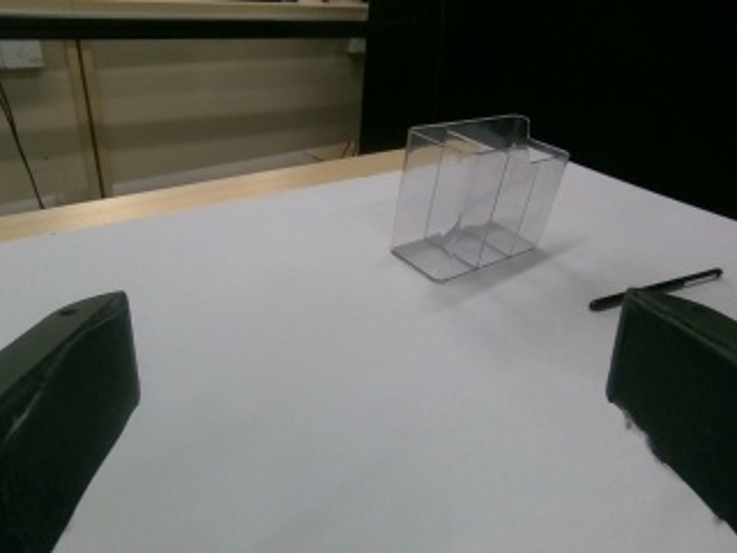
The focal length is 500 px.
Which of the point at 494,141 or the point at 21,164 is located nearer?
the point at 494,141

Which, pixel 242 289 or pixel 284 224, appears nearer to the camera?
pixel 242 289

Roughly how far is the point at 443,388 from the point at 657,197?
450 mm

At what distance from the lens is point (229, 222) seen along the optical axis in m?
0.42

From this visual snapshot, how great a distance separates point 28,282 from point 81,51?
114.5 centimetres

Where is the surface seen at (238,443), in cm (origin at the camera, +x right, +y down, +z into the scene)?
(-6.2, 8.0, 23.3)

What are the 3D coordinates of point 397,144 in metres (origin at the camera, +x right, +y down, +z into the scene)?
(0.079, -0.381, 1.451)

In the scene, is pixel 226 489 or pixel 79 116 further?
pixel 79 116

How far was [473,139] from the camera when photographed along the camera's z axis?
0.40 metres

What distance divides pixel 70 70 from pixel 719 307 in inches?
54.57

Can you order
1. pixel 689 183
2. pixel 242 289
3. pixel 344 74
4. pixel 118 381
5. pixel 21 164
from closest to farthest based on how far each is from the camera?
pixel 118 381 → pixel 242 289 → pixel 689 183 → pixel 21 164 → pixel 344 74

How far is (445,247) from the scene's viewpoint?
0.37 metres

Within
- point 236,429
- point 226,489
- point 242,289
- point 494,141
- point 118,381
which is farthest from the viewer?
point 494,141

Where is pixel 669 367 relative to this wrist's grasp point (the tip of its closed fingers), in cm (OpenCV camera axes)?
(4.7, 0.6, -3.3)

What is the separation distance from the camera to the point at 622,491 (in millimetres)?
244

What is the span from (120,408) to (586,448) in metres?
0.25

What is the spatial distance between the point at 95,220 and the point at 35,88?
999 mm

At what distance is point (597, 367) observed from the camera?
12.67 inches

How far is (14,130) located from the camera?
1.16 meters

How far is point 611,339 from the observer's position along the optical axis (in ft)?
1.15

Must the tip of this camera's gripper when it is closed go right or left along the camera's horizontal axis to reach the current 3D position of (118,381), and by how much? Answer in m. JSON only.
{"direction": "left", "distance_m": 0.041}

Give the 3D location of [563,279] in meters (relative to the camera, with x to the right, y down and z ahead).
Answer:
(0.152, 0.003, 0.409)

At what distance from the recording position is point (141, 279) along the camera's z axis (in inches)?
13.06

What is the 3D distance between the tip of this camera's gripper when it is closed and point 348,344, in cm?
19.6

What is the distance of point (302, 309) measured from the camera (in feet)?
1.08

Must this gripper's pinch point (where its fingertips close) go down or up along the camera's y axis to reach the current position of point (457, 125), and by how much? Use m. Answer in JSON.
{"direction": "up", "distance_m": 0.123}

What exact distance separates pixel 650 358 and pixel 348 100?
1831 mm
